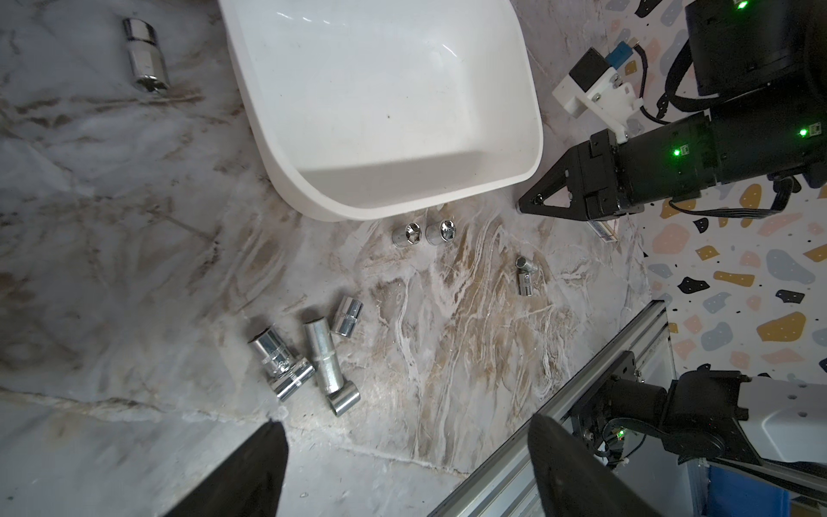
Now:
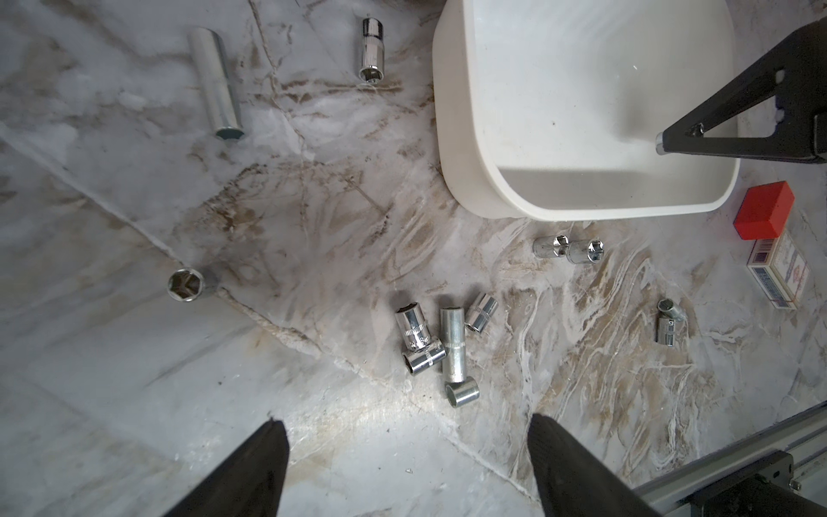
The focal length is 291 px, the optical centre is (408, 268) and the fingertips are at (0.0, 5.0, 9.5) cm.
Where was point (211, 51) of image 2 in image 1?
out of view
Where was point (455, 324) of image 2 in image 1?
[320, 336]
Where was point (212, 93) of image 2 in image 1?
out of view
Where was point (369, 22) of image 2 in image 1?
[132, 24]
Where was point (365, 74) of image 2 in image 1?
[145, 85]
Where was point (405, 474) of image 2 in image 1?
[300, 499]
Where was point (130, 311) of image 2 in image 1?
out of view
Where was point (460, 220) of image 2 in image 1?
[308, 229]
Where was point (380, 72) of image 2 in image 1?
[162, 82]
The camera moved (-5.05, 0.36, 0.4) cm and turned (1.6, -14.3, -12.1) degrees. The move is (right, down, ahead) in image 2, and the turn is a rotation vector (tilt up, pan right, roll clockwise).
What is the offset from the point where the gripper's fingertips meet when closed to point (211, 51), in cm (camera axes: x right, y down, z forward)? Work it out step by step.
Same point in image 1: out of view, so can't triangulate
Estimated depth ≈ 15.0 cm
Right of the camera ≈ -10.2 cm
Down from the camera ≈ -10.5 cm
From the fingertips = (right, down, depth) - fingertips = (-10.2, -10.5, 15.0) - (0.0, 5.0, 9.5) = (-10.2, -15.5, 5.5) cm
Would closing now pinch that exact spot? no
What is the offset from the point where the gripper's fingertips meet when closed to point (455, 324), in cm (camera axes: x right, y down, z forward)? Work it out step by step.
Same point in image 1: (320, 336)
Lens distortion: small
With the camera's turn undone = (320, 336) rotated by (-1.6, 14.3, 12.1) degrees = (382, 329)
Parallax in x = 382 - 455 = -73 px
Pixels from centre = 382 - 408 = -26 px
Depth = (focal length * move right - pixels from centre * move ahead) / parallax = (291 * (-5.05) - (-26) * 0.4) / (-73) = (-1469.55 - (-10.4)) / (-73) = -1459.15 / (-73) = 20.0 cm
Right of the camera ≈ 3.2 cm
Down from the camera ≈ 3.6 cm
From the fingertips = (right, down, depth) - fingertips = (3.2, 3.6, 20.0) - (0.0, 5.0, 9.5) = (3.2, -1.4, 10.5) cm
Would closing now pinch that exact spot? no
